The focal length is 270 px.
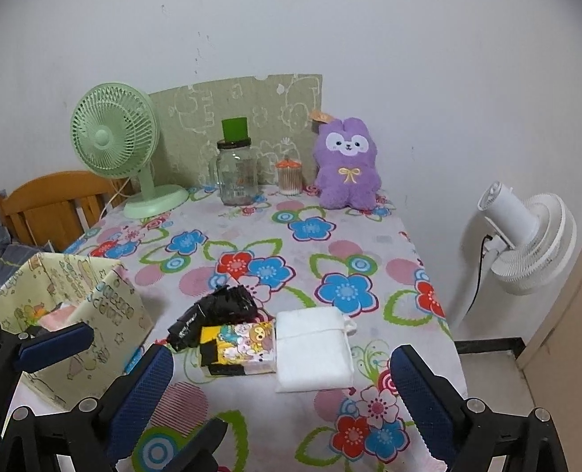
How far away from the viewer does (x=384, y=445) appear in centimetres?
16.8

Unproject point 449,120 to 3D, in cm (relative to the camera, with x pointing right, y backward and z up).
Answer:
(40.0, -57.0, 30.6)

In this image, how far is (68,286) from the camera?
27.2 cm

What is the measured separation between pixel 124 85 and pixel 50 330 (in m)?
0.45

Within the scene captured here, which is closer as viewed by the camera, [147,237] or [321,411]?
[321,411]

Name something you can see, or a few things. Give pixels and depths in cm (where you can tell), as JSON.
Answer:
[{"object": "purple plush toy", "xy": [345, 164], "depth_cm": 54.0}, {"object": "wooden chair", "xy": [52, 206], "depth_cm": 75.1}, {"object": "pale yellow fabric box", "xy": [61, 304]}, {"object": "flowered tablecloth", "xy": [328, 251], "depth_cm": 42.2}, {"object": "white floor fan", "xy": [523, 242]}, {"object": "yellow cartoon tissue pack", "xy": [241, 344], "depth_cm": 24.4}]

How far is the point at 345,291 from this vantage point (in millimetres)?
343

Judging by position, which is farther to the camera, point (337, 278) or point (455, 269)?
point (455, 269)

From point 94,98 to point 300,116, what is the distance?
0.47 meters

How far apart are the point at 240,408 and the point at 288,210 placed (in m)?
0.41

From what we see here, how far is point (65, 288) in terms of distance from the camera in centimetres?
27.5

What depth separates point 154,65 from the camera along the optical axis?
0.56 meters

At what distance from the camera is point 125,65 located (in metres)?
0.55

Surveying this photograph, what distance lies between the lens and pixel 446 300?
32.93 inches

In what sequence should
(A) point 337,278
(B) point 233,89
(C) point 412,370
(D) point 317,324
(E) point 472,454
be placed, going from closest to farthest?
(E) point 472,454 < (C) point 412,370 < (D) point 317,324 < (A) point 337,278 < (B) point 233,89

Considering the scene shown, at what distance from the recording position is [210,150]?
2.224 feet

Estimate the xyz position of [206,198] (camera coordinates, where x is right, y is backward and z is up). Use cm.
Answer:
(-20.5, -64.4, 9.5)

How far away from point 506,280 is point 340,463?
59.7 cm
